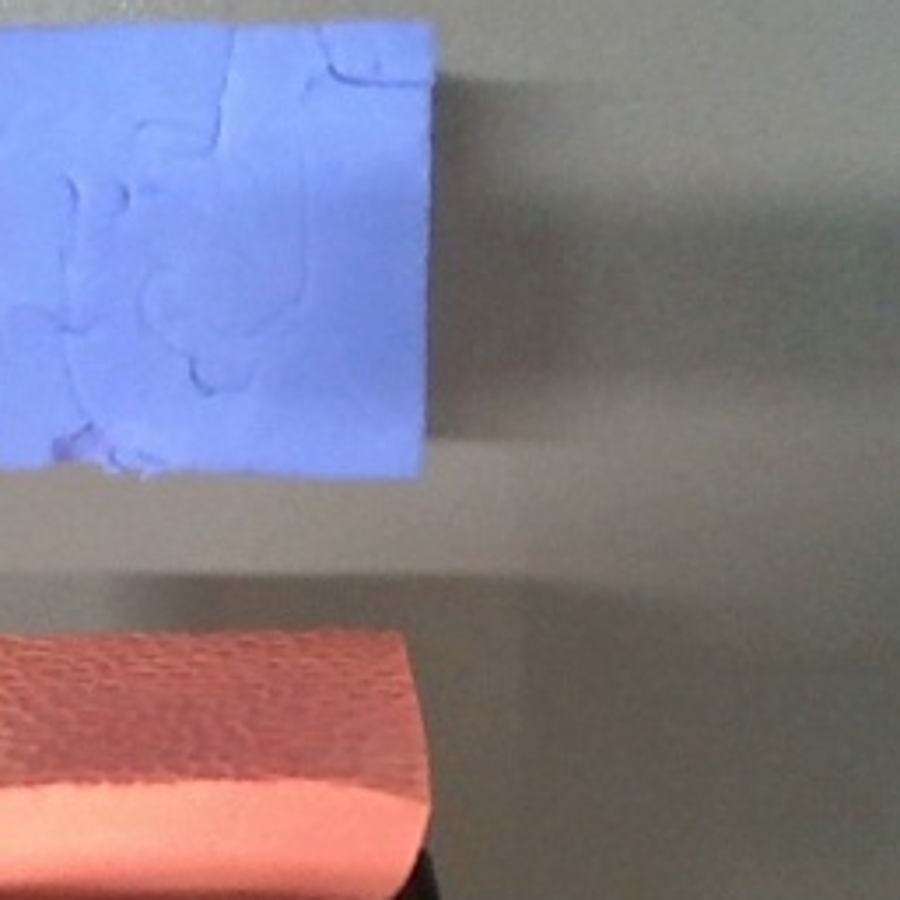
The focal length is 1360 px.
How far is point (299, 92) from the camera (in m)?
0.172
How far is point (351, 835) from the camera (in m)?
0.143
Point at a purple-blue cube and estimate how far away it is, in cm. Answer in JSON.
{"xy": [190, 194], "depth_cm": 17.5}
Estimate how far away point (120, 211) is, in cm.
17.6
